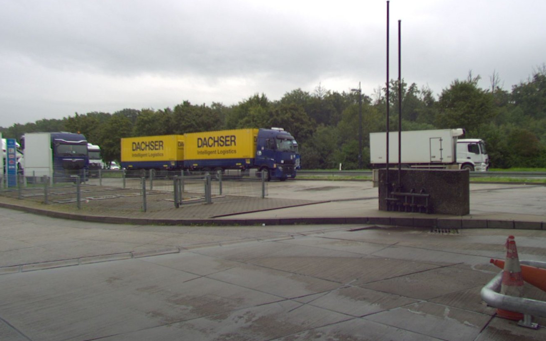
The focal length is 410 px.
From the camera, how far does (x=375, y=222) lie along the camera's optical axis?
9.39 m

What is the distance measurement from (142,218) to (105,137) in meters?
64.4

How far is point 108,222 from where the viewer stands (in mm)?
10726

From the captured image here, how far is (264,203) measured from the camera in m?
12.8

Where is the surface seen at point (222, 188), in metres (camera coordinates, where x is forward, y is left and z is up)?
(13.16, 1.59, -0.53)

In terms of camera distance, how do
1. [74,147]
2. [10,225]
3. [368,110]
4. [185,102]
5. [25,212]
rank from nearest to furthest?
[10,225]
[25,212]
[74,147]
[368,110]
[185,102]

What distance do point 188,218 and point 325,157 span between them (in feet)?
142

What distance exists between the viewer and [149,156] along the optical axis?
3898cm

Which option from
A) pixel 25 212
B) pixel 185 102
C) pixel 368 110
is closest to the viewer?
pixel 25 212

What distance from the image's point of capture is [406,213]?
33.0 ft

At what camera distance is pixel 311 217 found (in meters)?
9.59

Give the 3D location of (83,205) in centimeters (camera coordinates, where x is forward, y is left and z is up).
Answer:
(1373, 607, -108)

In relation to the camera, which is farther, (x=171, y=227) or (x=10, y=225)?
(x=10, y=225)

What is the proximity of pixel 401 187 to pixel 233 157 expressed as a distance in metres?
23.7

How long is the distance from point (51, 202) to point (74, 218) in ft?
9.70

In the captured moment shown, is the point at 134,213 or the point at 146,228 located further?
the point at 134,213

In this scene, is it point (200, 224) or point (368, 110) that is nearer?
point (200, 224)

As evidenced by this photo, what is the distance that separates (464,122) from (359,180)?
1807 cm

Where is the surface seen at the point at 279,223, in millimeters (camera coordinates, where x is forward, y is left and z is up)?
(9494, -146, -1177)

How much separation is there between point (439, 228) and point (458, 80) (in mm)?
39696

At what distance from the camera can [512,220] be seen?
8413 millimetres

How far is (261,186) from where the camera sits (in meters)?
14.6

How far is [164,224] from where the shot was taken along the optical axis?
1006cm
